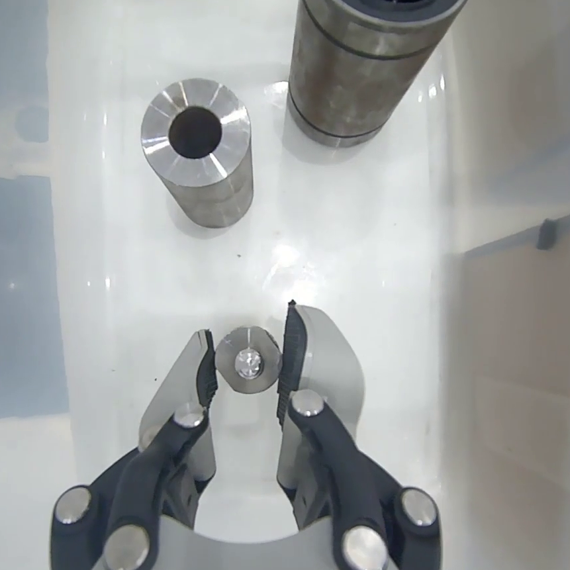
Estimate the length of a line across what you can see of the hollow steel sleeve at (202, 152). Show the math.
Real size ≈ 3.6 cm
Edges: (145, 155), (251, 151)
Size in pixels = √((251 − 145)² + (155 − 151)²) = 106 px
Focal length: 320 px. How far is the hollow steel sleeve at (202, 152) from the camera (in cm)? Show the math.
Distance = focal length × real size ÷ size in pixels = 320 × 3.6 ÷ 106 = 10.9 cm
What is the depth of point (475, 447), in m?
0.145
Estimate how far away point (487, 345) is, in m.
0.134
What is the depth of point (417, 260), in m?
0.155
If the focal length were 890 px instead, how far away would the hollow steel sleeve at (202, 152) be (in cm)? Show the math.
Distance = focal length × real size ÷ size in pixels = 890 × 3.6 ÷ 106 = 30.2 cm
